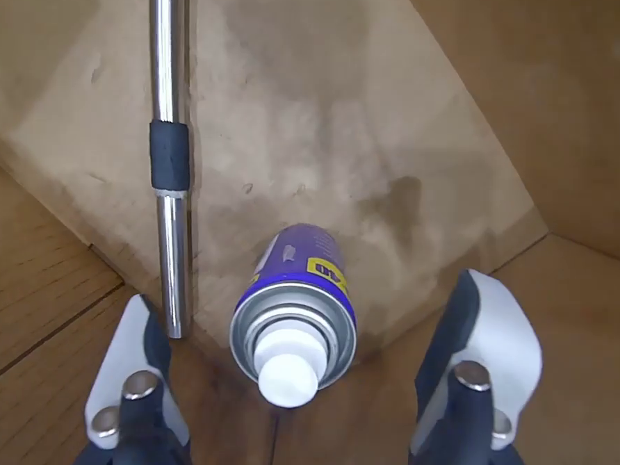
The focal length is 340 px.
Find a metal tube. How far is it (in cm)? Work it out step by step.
Pixel: (168, 109)
Edge pixels: (152, 119), (188, 119)
Size in pixels = 188 − 152 = 36 px
Physical size ≈ 1.7 cm
Distance = focal length × physical size / size in pixels = 340 × 1.7 / 36 = 16.1 cm
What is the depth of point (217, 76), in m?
0.17
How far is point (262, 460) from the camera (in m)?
0.20
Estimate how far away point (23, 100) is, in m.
0.17
